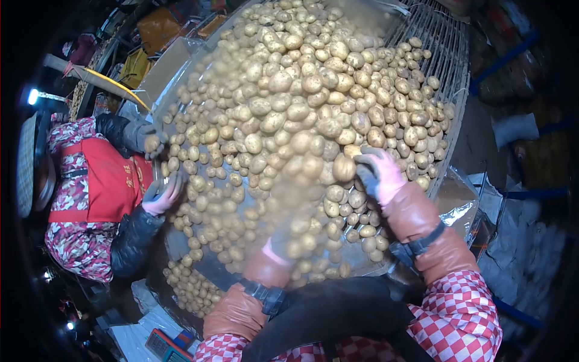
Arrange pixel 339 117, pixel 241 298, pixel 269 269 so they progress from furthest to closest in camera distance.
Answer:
pixel 339 117, pixel 269 269, pixel 241 298

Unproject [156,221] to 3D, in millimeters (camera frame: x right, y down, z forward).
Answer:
(-400, 113, 393)

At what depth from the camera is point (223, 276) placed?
0.556 m

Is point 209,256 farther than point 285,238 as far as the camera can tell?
Yes

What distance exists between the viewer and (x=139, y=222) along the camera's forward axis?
13.66 inches

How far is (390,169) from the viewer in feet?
1.140

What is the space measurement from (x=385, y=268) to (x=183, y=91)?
937 millimetres

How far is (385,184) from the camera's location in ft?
1.133

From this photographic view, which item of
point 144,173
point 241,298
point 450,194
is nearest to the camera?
point 241,298

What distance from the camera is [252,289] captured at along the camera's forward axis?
13.72 inches

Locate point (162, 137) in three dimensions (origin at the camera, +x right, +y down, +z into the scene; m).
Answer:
(-0.423, -0.134, 0.442)

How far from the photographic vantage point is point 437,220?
0.963ft

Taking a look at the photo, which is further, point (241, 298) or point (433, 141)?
point (433, 141)

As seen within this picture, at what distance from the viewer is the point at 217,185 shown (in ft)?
1.853

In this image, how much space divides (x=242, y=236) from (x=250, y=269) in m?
0.109

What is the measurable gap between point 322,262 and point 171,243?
0.566 m

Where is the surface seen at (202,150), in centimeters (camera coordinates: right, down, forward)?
(-33.2, -10.2, 55.9)

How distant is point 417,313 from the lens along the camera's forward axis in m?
0.162

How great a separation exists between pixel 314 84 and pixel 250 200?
373 mm

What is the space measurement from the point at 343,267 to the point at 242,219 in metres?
0.343

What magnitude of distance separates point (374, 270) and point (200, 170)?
65.1 cm

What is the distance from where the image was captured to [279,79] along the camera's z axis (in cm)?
37.7

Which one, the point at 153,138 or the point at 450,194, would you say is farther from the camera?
the point at 450,194
